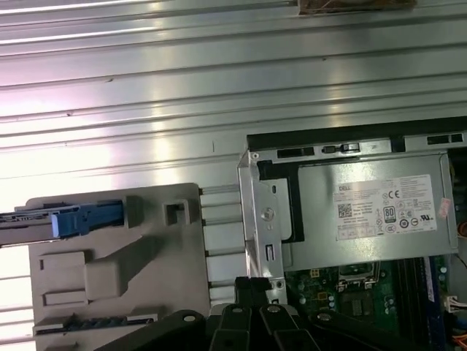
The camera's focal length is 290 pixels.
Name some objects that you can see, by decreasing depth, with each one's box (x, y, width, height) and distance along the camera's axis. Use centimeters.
- green motherboard: [433, 256, 16, 39], 35.6 cm
- green motherboard: [285, 262, 113, 71], 35.5 cm
- brown object: [458, 222, 9, 16], 33.9 cm
- blue plastic latch module: [51, 201, 73, 37], 23.1 cm

